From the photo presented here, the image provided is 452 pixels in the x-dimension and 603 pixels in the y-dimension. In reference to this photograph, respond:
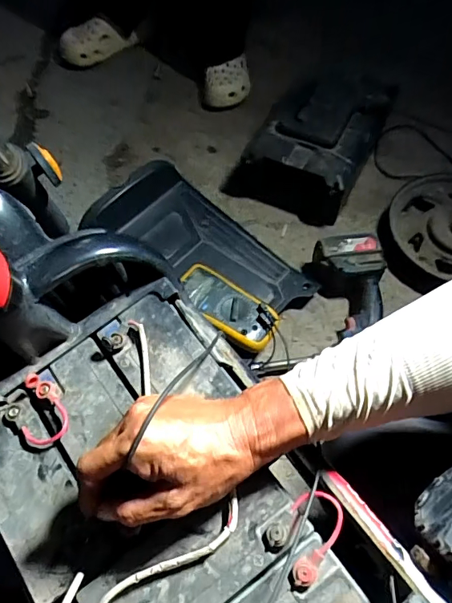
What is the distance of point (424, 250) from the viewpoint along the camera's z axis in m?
0.837

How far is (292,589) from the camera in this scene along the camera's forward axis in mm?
305

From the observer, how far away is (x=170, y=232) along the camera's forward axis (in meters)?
0.840

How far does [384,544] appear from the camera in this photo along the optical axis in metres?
0.305

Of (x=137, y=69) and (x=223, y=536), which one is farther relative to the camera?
(x=137, y=69)

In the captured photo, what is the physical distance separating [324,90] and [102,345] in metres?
0.742

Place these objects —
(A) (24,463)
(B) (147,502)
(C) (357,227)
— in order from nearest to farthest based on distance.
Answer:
(B) (147,502)
(A) (24,463)
(C) (357,227)

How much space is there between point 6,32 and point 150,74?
1.025ft

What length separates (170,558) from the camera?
32.2 cm

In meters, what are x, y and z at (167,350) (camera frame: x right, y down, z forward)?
(-0.053, 0.045, 0.404)

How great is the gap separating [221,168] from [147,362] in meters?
0.661

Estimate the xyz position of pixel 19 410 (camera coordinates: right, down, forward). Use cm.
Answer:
(-18.4, 9.9, 39.3)

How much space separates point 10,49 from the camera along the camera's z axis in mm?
1063

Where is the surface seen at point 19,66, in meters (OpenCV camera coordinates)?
(-0.470, -0.526, 1.095)

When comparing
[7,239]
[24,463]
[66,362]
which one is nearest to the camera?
[24,463]

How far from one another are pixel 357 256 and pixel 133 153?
0.527m

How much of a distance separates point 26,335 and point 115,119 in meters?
0.800

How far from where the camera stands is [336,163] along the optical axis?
83.0 centimetres

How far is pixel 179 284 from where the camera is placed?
1.518ft

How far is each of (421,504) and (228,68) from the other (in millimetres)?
955

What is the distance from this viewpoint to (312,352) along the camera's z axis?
76.4 centimetres

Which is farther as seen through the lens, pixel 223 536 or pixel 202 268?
pixel 202 268

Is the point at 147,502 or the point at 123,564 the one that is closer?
the point at 147,502
